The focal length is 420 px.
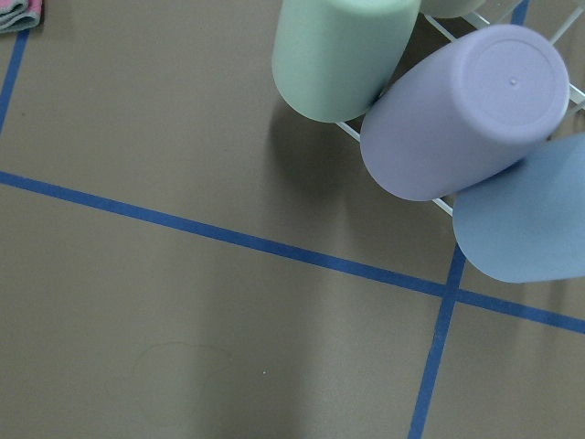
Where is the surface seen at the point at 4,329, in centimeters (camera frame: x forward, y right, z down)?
(35.1, -24.2, 9.4)

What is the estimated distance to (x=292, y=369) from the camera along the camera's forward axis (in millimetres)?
333

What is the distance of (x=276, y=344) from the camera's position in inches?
13.18

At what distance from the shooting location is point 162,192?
13.64 inches

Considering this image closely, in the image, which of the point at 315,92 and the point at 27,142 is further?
the point at 27,142

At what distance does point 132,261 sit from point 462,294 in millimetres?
265

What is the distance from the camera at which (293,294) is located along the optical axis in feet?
1.100

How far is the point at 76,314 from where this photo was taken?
1.140ft

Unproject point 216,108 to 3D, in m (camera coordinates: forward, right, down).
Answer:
(0.346, -0.063, -0.090)

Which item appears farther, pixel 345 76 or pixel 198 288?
pixel 198 288

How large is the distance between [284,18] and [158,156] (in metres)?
0.171

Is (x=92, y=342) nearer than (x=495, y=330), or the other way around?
(x=495, y=330)

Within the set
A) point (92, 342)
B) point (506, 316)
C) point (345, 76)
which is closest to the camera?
point (345, 76)

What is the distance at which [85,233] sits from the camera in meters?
0.350

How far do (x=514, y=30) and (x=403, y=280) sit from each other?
199 mm

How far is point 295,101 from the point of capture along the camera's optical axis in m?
0.270

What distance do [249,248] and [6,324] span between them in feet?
0.706

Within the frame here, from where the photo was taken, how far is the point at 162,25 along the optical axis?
1.156ft

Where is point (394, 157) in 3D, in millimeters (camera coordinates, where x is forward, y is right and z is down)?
(233, 56, -33)

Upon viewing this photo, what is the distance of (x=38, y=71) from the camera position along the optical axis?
359 mm

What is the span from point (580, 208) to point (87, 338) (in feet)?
1.153

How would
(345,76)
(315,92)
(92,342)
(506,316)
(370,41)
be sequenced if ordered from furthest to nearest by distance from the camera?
(92,342), (506,316), (315,92), (345,76), (370,41)

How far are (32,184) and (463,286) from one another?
36.3cm
